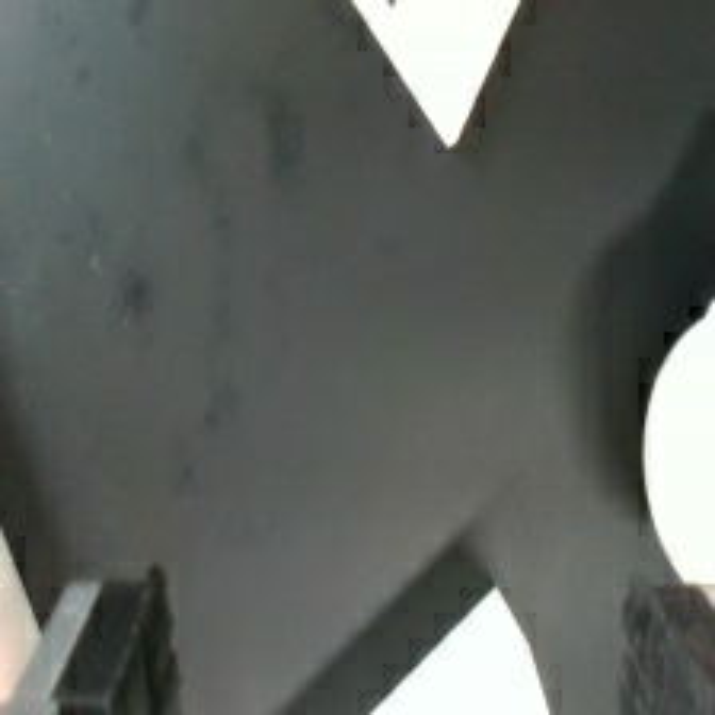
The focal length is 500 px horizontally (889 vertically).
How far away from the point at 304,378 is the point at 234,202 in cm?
4.3

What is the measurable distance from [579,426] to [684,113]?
79mm

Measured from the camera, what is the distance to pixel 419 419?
0.19 meters

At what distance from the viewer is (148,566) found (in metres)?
0.18

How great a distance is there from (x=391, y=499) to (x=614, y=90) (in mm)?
122

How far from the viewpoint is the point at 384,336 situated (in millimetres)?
188

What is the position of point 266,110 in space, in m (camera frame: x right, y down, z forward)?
(-0.034, -0.048, 0.179)

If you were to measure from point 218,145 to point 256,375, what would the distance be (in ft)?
0.16

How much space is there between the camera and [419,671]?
0.19m

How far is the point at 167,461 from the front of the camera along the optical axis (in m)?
0.18

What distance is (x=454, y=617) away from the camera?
0.20 m

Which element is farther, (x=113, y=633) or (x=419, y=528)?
(x=419, y=528)

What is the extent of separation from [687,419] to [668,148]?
0.196ft

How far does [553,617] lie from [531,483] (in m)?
0.03

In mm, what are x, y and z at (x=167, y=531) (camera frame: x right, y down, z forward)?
(-71, 37, 184)

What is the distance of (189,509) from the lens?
0.604 ft

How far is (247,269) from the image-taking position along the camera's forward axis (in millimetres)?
181

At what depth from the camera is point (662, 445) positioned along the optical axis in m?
0.18

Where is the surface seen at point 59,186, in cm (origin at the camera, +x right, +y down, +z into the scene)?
(-10.4, -3.2, 17.3)

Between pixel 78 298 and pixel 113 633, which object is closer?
pixel 113 633
